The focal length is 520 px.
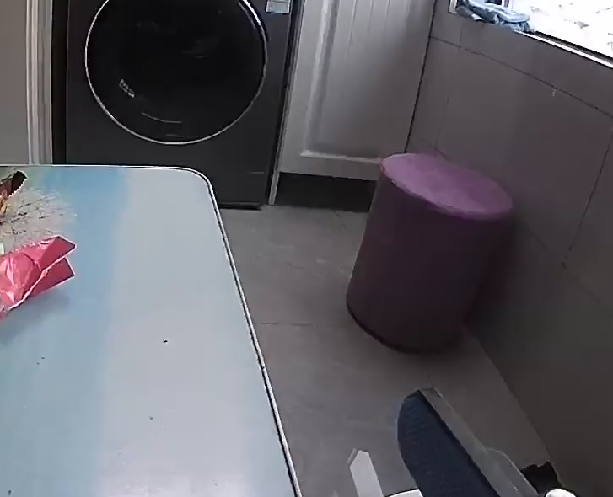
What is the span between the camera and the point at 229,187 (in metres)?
1.493

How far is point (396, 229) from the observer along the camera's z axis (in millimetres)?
1033

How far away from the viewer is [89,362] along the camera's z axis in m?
0.287

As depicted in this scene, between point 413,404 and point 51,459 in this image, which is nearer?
point 413,404

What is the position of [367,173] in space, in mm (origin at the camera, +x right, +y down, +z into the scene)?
(197, -233, 1636)

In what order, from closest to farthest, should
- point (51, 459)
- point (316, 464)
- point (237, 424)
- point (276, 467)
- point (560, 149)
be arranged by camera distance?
point (51, 459)
point (276, 467)
point (237, 424)
point (316, 464)
point (560, 149)

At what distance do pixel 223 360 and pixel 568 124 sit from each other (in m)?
0.909

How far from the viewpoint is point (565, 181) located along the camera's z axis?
0.952m

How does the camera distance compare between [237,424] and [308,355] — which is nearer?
[237,424]

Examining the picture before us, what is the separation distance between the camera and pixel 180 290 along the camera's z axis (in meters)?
0.369

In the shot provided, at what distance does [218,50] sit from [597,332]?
1.103 metres

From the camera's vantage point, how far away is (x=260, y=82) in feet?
4.449

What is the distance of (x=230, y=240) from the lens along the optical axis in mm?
1380

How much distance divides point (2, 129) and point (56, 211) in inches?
38.18

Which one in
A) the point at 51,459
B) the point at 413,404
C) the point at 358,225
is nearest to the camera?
the point at 413,404

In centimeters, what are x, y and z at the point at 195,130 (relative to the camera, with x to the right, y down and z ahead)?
(-29.8, -32.6, 137.4)

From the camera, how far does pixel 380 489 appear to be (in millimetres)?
789

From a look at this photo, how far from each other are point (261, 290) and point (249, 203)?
1.336 ft

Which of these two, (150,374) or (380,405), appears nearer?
(150,374)

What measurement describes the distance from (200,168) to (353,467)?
936mm

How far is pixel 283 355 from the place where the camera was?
1.028 m

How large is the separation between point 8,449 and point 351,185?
5.211 feet

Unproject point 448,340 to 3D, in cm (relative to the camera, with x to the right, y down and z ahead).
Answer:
(32.7, 20.4, 113.6)
